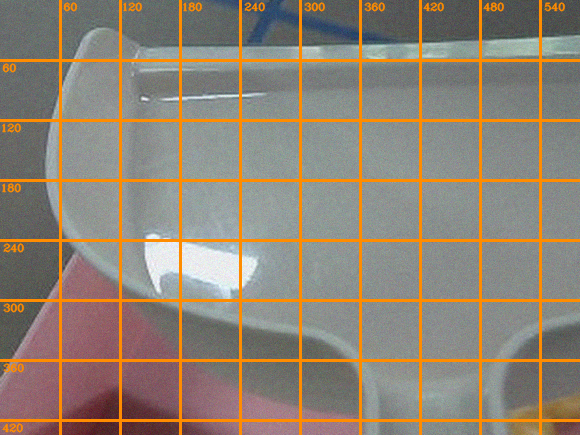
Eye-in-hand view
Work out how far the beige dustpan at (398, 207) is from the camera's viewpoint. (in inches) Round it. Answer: 11 inches
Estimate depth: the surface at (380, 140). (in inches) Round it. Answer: 11 inches
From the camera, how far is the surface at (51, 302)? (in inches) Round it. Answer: 18 inches
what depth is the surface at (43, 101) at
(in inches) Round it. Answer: 25 inches
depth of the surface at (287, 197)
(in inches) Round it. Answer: 11 inches
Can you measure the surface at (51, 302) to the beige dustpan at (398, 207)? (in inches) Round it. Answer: 10 inches
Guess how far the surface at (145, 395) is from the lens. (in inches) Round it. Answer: 21 inches
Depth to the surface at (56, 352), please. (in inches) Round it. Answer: 19 inches
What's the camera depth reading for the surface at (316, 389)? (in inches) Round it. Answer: 8 inches
